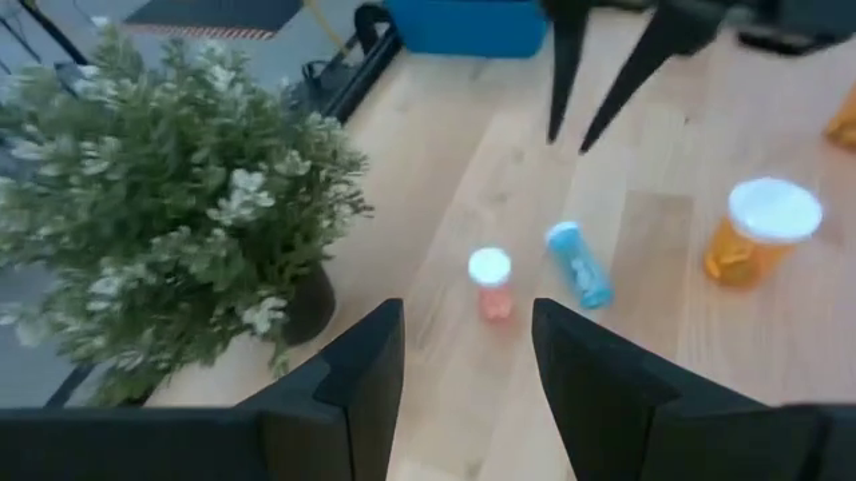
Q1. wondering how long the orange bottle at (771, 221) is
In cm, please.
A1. 7.2 cm.

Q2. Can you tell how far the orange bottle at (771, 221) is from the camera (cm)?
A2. 24.2 cm.

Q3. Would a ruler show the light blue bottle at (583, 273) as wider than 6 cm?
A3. No.

